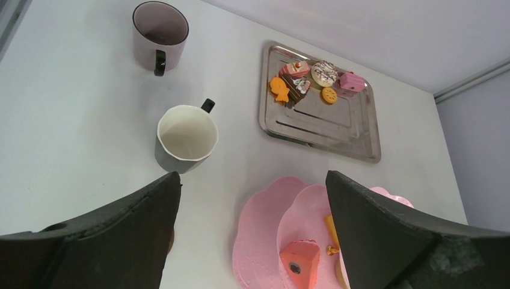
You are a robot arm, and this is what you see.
(1) is the white mug at (186,138) within 0.73 m of the gripper fingertips, measured straight-line? True or false?
Solution: True.
(2) Straight-line from the fingertips, is the mauve mug at (160,22) at most 0.29 m away? True or false?
Solution: False.
